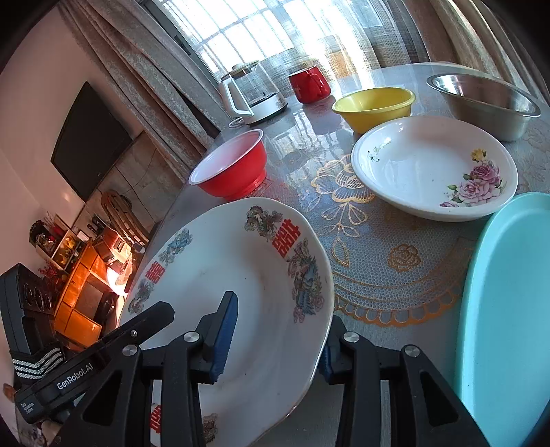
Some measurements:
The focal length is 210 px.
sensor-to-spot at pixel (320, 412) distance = 3.2 in
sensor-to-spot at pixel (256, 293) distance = 5.9 in
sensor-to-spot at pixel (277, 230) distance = 5.8 in
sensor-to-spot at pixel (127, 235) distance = 62.4 in
